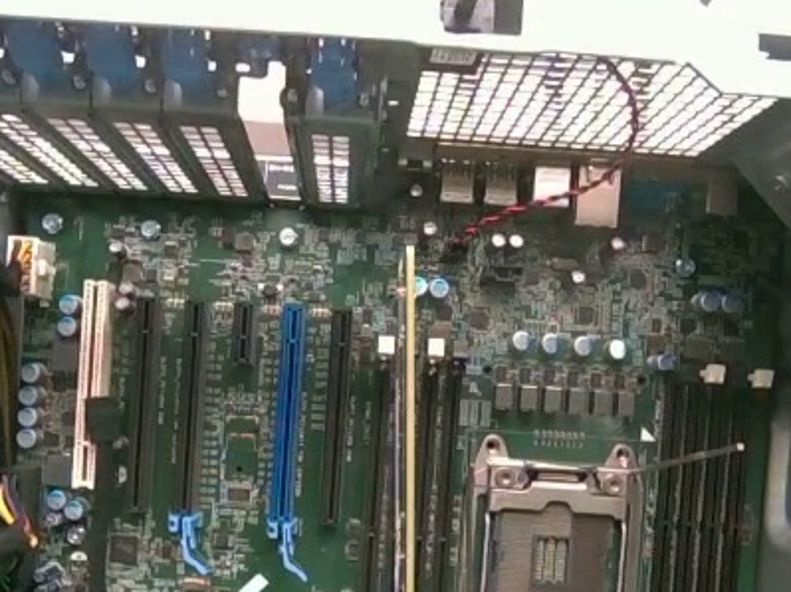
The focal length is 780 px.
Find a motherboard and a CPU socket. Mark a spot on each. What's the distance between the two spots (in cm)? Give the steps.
Motherboard: at (280, 412), depth ≈ 32.7 cm
CPU socket: at (548, 581), depth ≈ 33.3 cm
Difference in the image plane ≈ 13.4 cm
Depth difference = 33.3 - 32.7 = 0.6 cm
Distance = √(difference in the image plane² + depth difference²) = √(13.4² + 0.6²) = 13.4 cm
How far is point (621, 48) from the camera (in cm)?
18.3
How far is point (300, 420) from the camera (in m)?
0.333
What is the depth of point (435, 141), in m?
0.299
